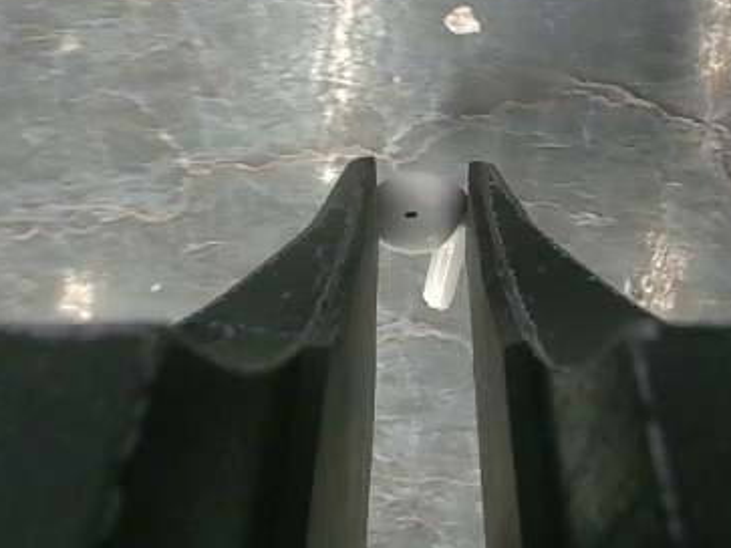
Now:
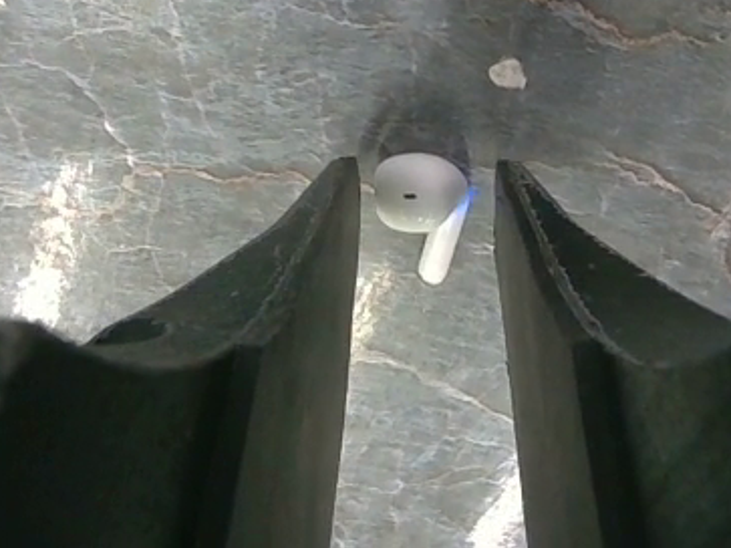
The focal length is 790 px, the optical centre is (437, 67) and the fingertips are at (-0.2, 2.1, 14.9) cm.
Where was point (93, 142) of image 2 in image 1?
[156, 151]
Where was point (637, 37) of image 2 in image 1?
out of view
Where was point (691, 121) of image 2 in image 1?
[641, 32]
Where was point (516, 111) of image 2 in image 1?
[478, 55]
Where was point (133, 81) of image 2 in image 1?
[175, 92]
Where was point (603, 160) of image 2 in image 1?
[570, 87]
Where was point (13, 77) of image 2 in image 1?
[91, 106]
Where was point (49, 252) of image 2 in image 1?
[141, 259]
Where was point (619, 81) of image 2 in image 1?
[560, 7]
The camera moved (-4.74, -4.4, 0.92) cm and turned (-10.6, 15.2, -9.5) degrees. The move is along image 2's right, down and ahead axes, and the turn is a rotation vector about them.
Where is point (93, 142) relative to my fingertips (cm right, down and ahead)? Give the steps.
Match in image 1: (156, 151)
Lens distortion: small
With the camera's turn undone = (156, 151) rotated by (10.6, -15.2, 9.5) degrees = (-112, -68)
Parallax in y = -68 - 142 = -210 px
Pixels from centre = -68 - 67 = -135 px
Depth = (focal length × move down - pixels from centre × move ahead) / parallax = (790 × (-4.4) - (-135) × 0.92) / (-210) = (-3476 - (-124.2)) / (-210) = -3351.8 / (-210) = 16.0 cm
Right of the camera = (x - centre x) × depth / focal length = (93 - 437) × 16.0 / 790 = -7.0 cm
Down from the camera = (y - centre y) × depth / focal length = (142 - 67) × 16.0 / 790 = 1.5 cm
From the fingertips = (right, down, depth) - fingertips = (-7.0, 1.5, 16.0) - (-0.2, 2.1, 14.9) = (-6.8, -0.6, 1.1) cm
Would the fingertips close on that exact spot? no
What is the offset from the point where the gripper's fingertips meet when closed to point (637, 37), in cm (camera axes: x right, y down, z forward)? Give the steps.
Match in image 1: out of view, so can't triangulate
Depth by eye ≈ 14.5 cm
Right of the camera = (x - centre x) × depth / focal length = (637 - 437) × 14.5 / 790 = 3.7 cm
Down from the camera = (y - centre y) × depth / focal length = (37 - 67) × 14.5 / 790 = -0.6 cm
From the fingertips = (right, down, depth) - fingertips = (3.7, -0.6, 14.5) - (-0.2, 2.1, 14.9) = (3.9, -2.7, -0.4) cm
Would the fingertips close on that exact spot? no
